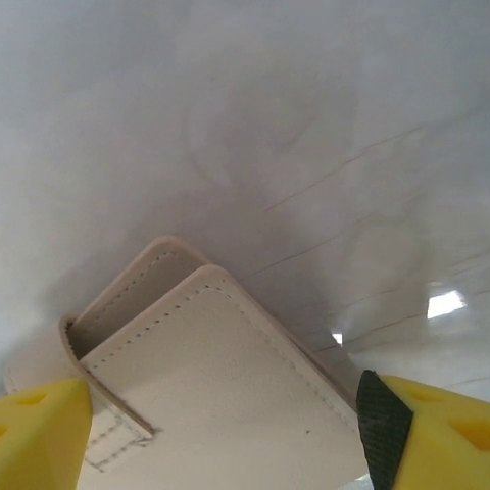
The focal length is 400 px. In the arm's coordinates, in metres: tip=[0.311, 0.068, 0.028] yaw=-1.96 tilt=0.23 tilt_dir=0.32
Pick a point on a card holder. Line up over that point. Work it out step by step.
Card holder: at (214, 357)
Spot straight below the gripper: (226, 389)
Error right in the picture ≈ -0.002 m
Error up in the picture ≈ 0.009 m
Picture right, in the arm's axes = (cos(yaw), sin(yaw)) = (cos(-1.96), sin(-1.96)) = (-0.379, -0.925)
Picture up, in the arm's axes = (-sin(yaw), cos(yaw)) = (0.925, -0.379)
Move = error right × picture right + error up × picture up = -0.002 × (-0.379, -0.925) + 0.009 × (0.925, -0.379) = (0.009, -0.002) m
Target = tip + move = (0.311, 0.068) + (0.009, -0.002) = (0.320, 0.066) m
Distance to move = √(0.009² + (-0.002)²) = 0.009 m
Lined up before the move (within 0.02 m)? 0.009 < 0.02, so yes
